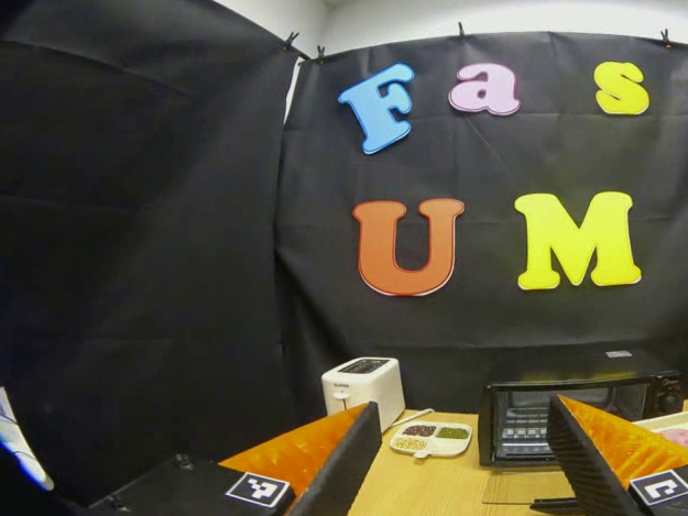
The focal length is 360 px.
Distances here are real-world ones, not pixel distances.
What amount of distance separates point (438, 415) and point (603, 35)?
1.45 meters

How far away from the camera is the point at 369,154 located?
3.367 ft

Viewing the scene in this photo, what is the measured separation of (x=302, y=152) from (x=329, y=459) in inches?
41.51

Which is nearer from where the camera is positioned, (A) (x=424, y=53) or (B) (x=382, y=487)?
(B) (x=382, y=487)

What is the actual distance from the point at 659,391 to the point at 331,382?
0.58 meters

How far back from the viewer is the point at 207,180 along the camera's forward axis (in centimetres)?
86.9

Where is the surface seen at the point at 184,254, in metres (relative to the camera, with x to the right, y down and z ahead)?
(-0.404, -0.008, 0.811)

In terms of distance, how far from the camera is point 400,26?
1.38 meters

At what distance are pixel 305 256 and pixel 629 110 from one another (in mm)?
1085

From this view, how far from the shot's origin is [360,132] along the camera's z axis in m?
1.06

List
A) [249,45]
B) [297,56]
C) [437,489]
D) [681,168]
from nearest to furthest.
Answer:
[437,489], [681,168], [249,45], [297,56]

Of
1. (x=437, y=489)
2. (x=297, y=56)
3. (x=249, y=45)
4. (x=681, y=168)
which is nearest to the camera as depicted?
(x=437, y=489)

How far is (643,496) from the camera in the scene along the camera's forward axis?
0.131ft

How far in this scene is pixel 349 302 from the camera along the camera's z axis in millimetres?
961

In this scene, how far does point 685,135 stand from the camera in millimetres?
583

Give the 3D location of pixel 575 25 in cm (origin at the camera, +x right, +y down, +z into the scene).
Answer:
(75.0, -102.0, 82.6)

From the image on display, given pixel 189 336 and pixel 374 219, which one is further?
pixel 374 219

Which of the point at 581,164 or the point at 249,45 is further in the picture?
the point at 249,45

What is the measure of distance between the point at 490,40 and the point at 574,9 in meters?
0.54

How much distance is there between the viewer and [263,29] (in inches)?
39.03

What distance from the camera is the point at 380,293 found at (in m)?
0.93

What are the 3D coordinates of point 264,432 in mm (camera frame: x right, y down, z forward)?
(-272, 550, 885)

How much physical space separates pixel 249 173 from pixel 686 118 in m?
1.31
